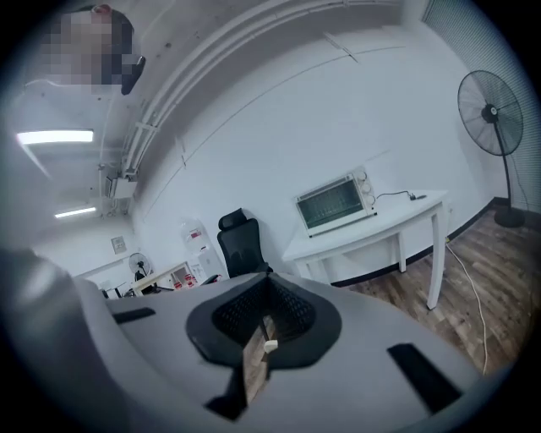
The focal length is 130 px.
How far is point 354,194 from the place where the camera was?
55.4 cm

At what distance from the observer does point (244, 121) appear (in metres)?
1.16

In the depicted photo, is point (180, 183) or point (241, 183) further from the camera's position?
point (180, 183)

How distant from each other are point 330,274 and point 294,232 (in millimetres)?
546

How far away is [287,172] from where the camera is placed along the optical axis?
1091 millimetres

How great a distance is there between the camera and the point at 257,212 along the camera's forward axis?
49.79 inches

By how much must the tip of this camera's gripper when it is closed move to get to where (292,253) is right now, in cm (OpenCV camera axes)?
(12.3, 15.9, 50.0)

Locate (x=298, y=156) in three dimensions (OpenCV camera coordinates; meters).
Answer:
(0.252, -0.473, 1.032)

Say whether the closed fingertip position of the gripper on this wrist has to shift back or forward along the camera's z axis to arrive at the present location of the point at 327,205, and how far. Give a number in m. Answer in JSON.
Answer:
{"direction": "forward", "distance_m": 0.510}

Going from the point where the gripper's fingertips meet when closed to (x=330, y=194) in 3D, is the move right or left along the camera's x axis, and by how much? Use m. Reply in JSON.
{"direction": "right", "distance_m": 0.315}

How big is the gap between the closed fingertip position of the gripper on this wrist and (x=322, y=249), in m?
0.50

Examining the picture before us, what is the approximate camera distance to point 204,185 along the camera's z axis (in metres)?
1.48

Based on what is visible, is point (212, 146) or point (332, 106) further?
point (212, 146)

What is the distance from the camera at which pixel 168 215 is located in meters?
1.94

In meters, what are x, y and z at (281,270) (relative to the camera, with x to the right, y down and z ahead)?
(0.122, 0.630, 1.267)

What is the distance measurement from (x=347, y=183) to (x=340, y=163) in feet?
1.59

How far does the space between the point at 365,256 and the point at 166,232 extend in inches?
122.33

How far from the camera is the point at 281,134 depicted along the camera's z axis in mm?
1052

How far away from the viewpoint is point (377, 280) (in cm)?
87.4

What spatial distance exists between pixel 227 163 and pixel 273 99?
818 millimetres

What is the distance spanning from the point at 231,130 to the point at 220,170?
0.46 meters

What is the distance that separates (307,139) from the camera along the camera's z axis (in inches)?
38.56

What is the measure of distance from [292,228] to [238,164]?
2.761 ft

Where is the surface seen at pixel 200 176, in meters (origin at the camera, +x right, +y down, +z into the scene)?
(-0.883, -0.442, 1.486)

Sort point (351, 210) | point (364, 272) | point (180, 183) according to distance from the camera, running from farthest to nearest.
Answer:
point (180, 183) → point (364, 272) → point (351, 210)

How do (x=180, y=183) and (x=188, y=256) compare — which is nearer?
(x=180, y=183)

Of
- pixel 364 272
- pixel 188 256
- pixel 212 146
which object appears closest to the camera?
pixel 364 272
